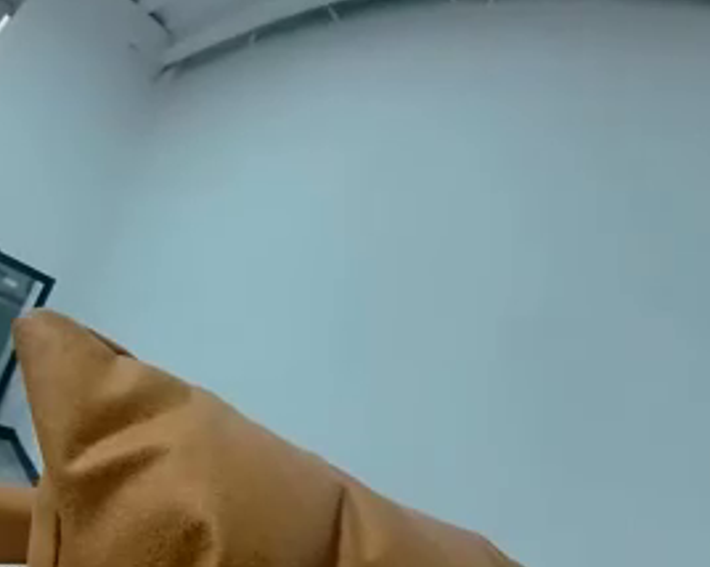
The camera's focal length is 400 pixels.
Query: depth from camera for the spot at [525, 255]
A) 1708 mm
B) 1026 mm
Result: B
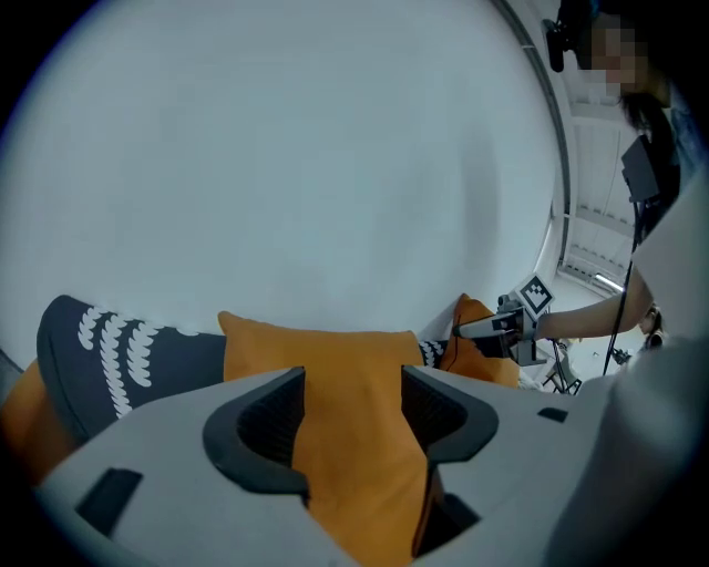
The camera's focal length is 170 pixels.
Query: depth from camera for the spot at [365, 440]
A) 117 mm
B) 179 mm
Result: B
